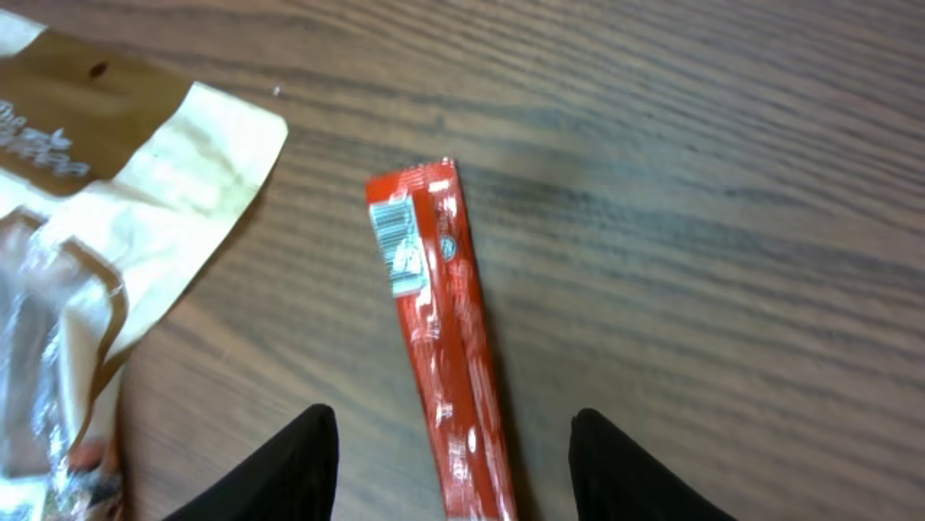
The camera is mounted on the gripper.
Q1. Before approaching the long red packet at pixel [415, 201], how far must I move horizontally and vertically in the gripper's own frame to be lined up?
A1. left by 1.6 cm, up by 2.1 cm

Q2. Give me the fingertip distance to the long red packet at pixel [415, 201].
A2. 9.0 cm

